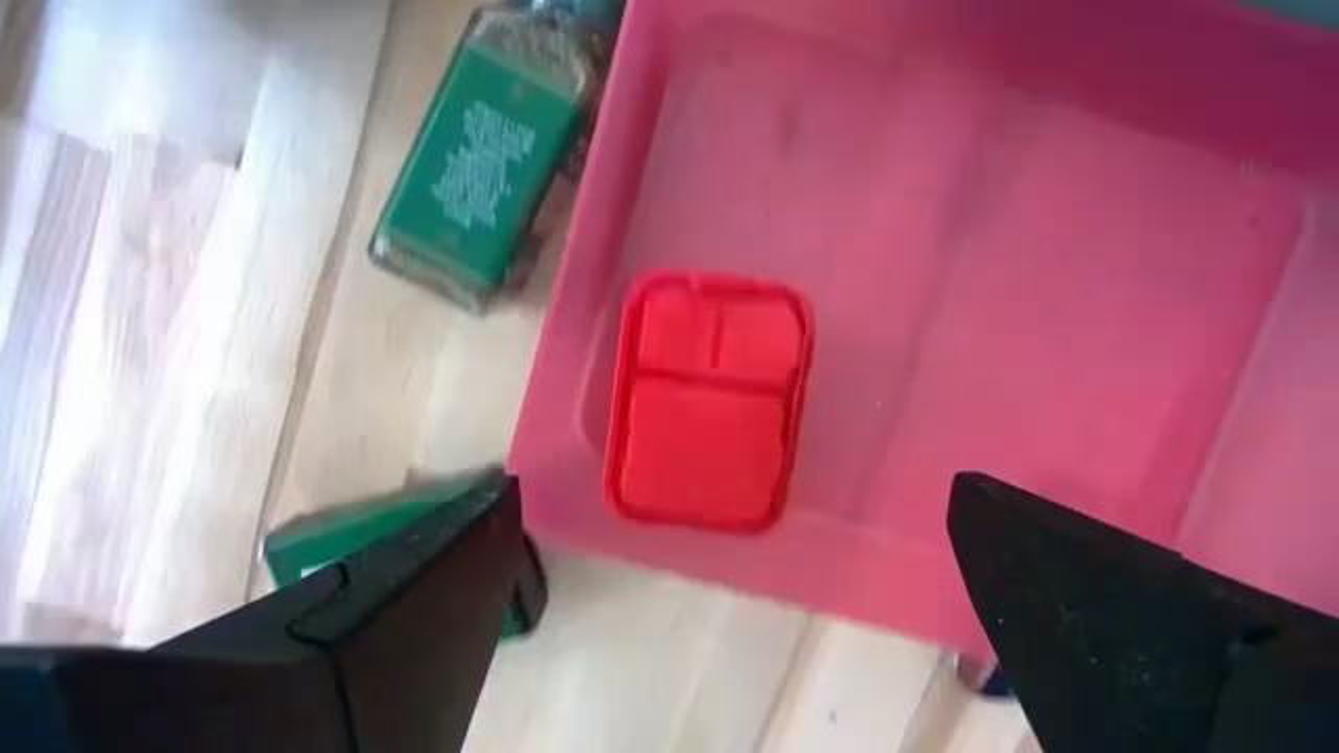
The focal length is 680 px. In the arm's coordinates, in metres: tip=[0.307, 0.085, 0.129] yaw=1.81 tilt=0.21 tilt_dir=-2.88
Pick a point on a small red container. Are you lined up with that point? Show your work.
Small red container: pixel (708, 398)
Where the gripper would land: (718, 428)
Offset right in the picture ~ -0.002 m
Offset up in the picture ~ 0.008 m
Picture right, in the arm's axes = (cos(yaw), sin(yaw)) = (cos(1.81), sin(1.81)) = (-0.237, 0.972)
Picture up, in the arm's axes = (-sin(yaw), cos(yaw)) = (-0.972, -0.237)
Move = offset right * picture right + offset up * picture up = -0.002 * (-0.237, 0.972) + 0.008 * (-0.972, -0.237) = (-0.007, -0.004) m
Goal = tip + move = (0.307, 0.085) + (-0.007, -0.004) = (0.300, 0.081) m
Distance to move = sqrt((-0.007)**2 + (-0.004)**2) = 0.008 m
Lined up (within 0.02 m)? 0.008 < 0.02, so yes
